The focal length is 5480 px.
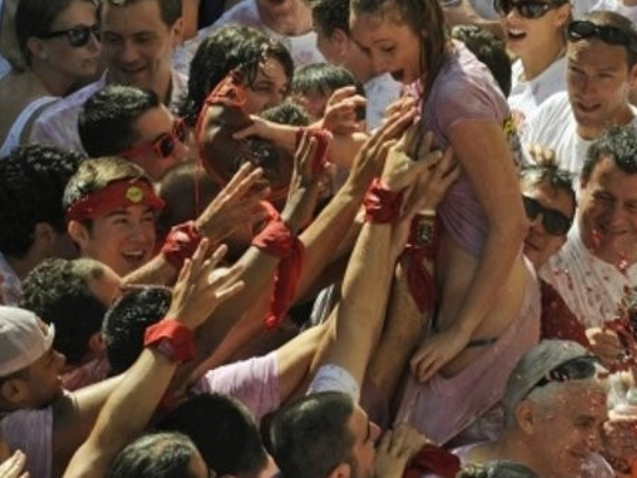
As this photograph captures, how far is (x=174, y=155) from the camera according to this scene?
1944 cm

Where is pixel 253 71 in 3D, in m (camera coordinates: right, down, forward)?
(-0.22, -0.58, 18.97)

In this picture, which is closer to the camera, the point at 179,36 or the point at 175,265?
the point at 175,265

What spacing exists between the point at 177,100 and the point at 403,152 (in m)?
4.01

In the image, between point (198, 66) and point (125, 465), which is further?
point (198, 66)

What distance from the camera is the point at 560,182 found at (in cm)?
1897

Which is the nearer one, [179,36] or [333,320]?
[333,320]

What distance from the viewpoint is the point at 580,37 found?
20955 millimetres

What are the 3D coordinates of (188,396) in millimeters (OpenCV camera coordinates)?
(-389, 470, 16405)

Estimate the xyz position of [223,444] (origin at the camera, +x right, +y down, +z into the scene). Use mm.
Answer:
(-274, 595, 15881)

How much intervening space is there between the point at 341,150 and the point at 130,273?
83 centimetres

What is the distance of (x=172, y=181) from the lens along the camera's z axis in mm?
18720

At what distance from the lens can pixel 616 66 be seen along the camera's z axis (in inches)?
819

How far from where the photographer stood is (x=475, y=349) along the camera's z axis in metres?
17.1

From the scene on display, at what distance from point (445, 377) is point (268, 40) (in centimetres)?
245

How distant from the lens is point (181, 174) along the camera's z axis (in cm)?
1867

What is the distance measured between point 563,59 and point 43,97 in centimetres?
234

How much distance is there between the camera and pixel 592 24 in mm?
20909

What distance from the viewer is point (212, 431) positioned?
15905 millimetres

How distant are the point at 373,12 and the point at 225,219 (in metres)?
1.01

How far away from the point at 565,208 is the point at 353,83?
1.01 metres
